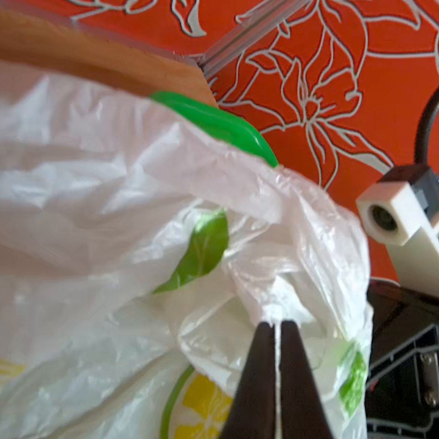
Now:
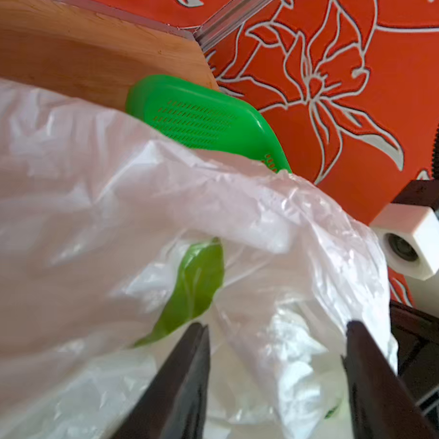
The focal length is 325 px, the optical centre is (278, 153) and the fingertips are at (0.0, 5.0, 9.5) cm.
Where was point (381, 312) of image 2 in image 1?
[356, 280]
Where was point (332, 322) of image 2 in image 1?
[317, 290]
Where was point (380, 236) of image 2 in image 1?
[364, 212]
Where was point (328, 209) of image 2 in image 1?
[316, 195]
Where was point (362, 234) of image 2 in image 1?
[345, 217]
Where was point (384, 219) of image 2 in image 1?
[368, 194]
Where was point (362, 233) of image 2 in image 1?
[345, 217]
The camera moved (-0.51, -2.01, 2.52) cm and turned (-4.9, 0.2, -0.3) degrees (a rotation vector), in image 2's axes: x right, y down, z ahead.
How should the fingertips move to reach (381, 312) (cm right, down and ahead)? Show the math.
Match in image 1: (356, 280)
Lens distortion: small
Corrected for the turn = (356, 280) rotated by (4.9, -0.2, 0.3) degrees = (352, 249)
Shift in y = 249 - 312 = -63 px
Pixels from centre = 249 - 153 = 96 px
Depth = (focal length * move down - pixels from centre * move ahead) / shift = (325 * (-2.01) - 96 * 2.52) / (-63) = (-653.25 - 241.92) / (-63) = -895.17 / (-63) = 14.2 cm
Right of the camera ≈ 4.5 cm
Down from the camera ≈ 6.5 cm
Offset = (right, down, depth) - fingertips = (4.5, 6.5, 14.2) - (0.0, 5.0, 9.5) = (4.5, 1.5, 4.7) cm
Between the fingers? no
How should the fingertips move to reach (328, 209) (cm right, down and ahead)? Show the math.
Match in image 1: (316, 195)
Lens distortion: small
Corrected for the turn = (316, 195) rotated by (4.9, -0.2, 0.3) degrees = (314, 167)
Shift in y = 167 - 209 = -42 px
Pixels from centre = 167 - 153 = 14 px
Depth = (focal length * move down - pixels from centre * move ahead) / shift = (325 * (-2.01) - 14 * 2.52) / (-42) = (-653.25 - 35.28) / (-42) = -688.53 / (-42) = 16.4 cm
Right of the camera ≈ 2.5 cm
Down from the camera ≈ 2.6 cm
Offset = (right, down, depth) - fingertips = (2.5, 2.6, 16.4) - (0.0, 5.0, 9.5) = (2.5, -2.4, 6.9) cm
Between the fingers? no
